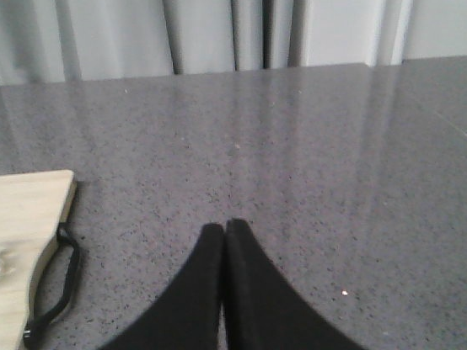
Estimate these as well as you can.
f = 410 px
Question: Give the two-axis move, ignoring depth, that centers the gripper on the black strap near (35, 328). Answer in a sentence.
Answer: Move the gripper 0.123m to the left and 0.136m down.

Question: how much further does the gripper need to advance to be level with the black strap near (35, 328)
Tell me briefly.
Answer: Roughly 0.110m.

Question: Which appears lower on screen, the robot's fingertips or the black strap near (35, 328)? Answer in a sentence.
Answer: The black strap near (35, 328) is lower in the camera image.

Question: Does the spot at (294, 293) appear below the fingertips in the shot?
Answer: Yes.

